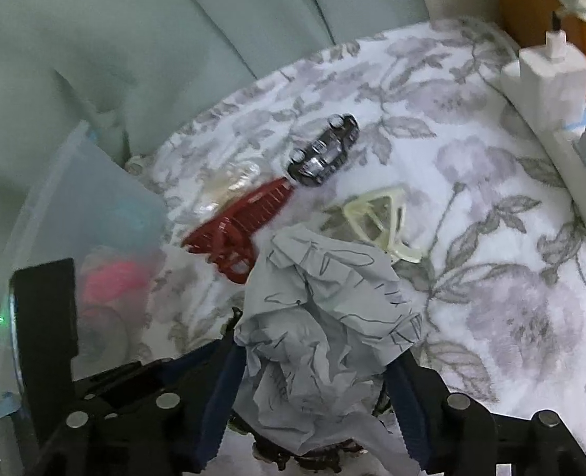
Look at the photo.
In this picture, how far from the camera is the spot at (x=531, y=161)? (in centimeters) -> 17.9 cm
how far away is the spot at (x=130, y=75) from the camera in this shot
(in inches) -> 14.7 in
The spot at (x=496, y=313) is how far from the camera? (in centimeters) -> 15.4 cm
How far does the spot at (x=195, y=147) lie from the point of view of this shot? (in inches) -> 17.5 in
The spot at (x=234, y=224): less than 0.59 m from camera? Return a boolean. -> true
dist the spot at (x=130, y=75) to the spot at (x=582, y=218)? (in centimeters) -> 52.5 cm
